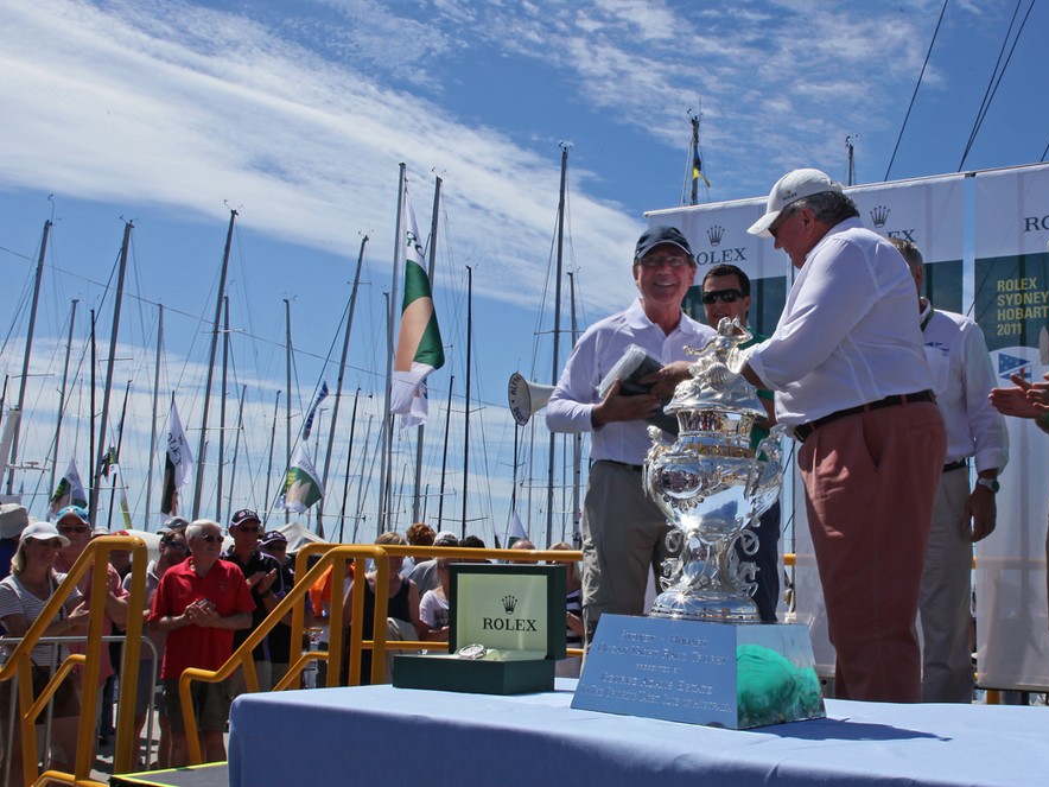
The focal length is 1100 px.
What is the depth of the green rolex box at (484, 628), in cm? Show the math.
Edge pixels: (396, 657), (565, 656)
Real span: about 35.1 cm
Span in the image = sqrt((565 - 396)^2 + (657 - 656)^2) = 169 px
Depth = focal length * real span / span in the image = 1100 * 35.1 / 169 = 228.5 cm
